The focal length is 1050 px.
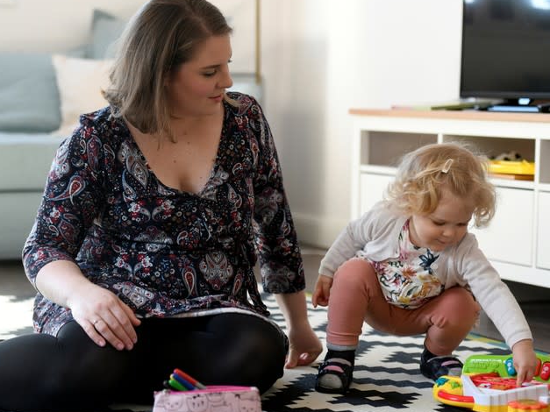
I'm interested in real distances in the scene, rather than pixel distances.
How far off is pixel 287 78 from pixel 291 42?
0.15 meters

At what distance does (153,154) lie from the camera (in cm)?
177

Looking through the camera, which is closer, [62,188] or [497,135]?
[62,188]

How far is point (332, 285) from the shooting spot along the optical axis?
1924 millimetres

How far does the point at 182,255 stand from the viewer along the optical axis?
1.75 m

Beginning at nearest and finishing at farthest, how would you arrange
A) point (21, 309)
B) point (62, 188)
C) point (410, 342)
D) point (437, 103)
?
point (62, 188), point (410, 342), point (21, 309), point (437, 103)

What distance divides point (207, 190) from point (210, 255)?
11 cm

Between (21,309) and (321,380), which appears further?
(21,309)

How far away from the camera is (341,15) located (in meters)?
4.10

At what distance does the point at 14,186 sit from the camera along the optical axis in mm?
3536

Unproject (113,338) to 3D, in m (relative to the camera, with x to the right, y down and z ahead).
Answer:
(-0.24, 0.20, 1.57)

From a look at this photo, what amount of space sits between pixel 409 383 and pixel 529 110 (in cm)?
114

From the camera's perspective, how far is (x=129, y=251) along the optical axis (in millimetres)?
1755

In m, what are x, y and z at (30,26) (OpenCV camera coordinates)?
(-1.04, -0.77, 4.50)

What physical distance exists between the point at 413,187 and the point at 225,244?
34cm

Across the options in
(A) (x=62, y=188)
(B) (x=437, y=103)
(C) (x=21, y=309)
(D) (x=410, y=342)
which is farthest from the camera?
(B) (x=437, y=103)

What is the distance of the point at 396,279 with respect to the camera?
190 centimetres

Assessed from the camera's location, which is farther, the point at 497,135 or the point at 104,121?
the point at 497,135

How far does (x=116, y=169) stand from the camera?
5.74ft

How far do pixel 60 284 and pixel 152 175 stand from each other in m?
0.26

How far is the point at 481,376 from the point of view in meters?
1.78

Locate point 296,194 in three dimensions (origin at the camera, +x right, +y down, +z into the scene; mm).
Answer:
(89, -50, 4464)

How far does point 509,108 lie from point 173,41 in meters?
1.43
